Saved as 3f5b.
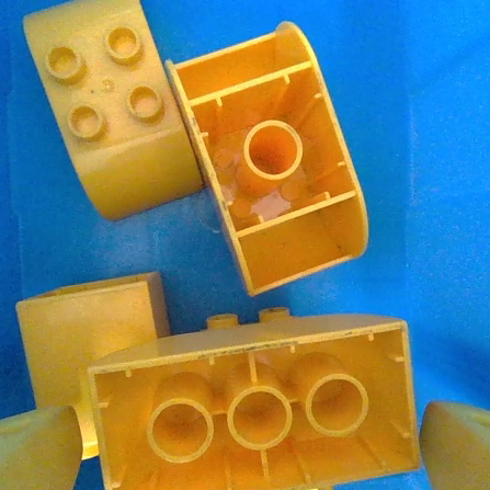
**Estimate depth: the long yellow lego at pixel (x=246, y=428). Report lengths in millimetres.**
87 millimetres

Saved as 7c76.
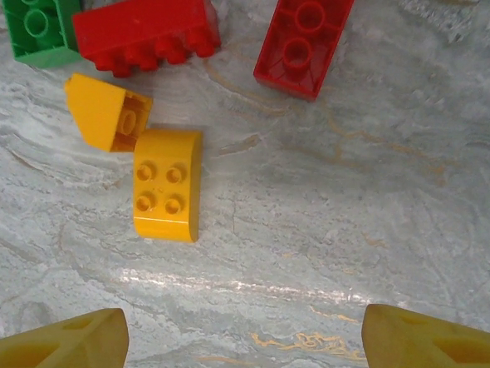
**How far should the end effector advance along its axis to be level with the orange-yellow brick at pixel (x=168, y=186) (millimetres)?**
86 millimetres

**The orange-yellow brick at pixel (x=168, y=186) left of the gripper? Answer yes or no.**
Yes

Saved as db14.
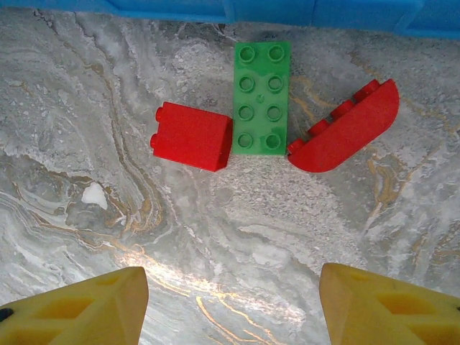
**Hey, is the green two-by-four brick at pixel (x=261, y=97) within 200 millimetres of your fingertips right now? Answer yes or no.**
Yes

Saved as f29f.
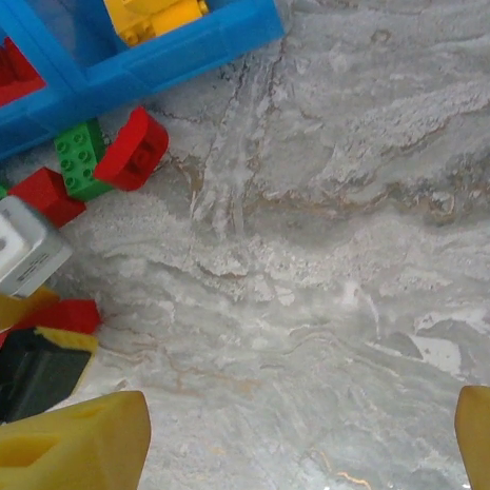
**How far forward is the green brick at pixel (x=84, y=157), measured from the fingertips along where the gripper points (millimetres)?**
254 millimetres

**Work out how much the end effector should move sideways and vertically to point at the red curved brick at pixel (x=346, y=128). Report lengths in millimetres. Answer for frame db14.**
58 millimetres right, 32 millimetres up

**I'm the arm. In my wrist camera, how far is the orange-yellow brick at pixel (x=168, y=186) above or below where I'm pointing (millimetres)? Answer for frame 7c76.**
7 millimetres up

